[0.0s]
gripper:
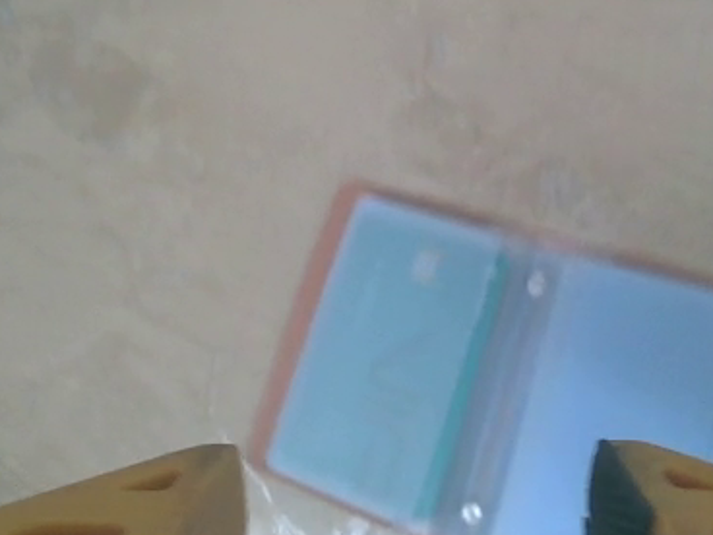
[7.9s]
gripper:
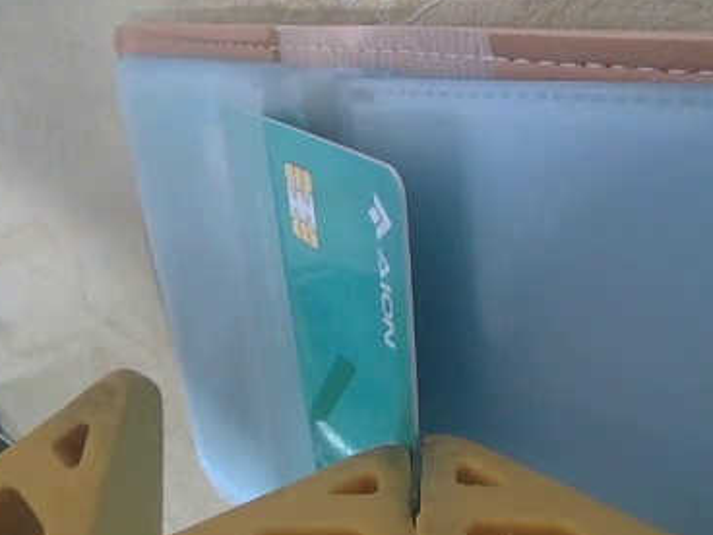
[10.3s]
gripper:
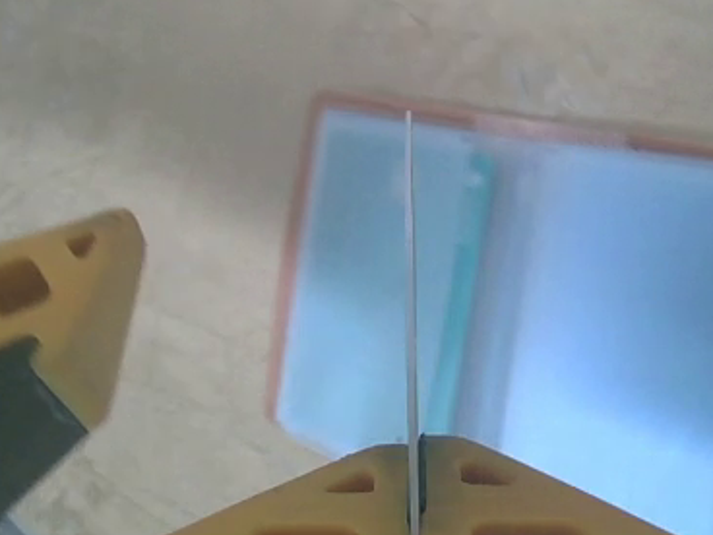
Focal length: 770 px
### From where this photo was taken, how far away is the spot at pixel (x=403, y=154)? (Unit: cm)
Approximately 20 cm.

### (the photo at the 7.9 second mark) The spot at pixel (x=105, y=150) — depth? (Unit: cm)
Approximately 19 cm.

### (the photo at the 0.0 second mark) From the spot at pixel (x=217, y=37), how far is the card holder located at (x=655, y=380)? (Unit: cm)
Approximately 22 cm.

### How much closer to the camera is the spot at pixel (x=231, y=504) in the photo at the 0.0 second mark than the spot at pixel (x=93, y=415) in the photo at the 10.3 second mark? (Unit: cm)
6 cm.

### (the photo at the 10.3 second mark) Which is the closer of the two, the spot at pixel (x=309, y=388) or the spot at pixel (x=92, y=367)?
The spot at pixel (x=92, y=367).

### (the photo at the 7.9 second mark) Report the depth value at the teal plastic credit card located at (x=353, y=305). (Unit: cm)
Approximately 10 cm.

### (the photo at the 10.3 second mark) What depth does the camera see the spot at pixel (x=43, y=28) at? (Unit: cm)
Approximately 35 cm.

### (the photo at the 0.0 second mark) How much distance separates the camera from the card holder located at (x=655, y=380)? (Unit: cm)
Approximately 23 cm.

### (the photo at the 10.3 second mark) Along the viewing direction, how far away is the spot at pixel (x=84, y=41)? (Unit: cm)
Approximately 32 cm.

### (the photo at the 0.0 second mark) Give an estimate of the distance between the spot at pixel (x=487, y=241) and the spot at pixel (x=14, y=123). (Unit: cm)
Approximately 23 cm.

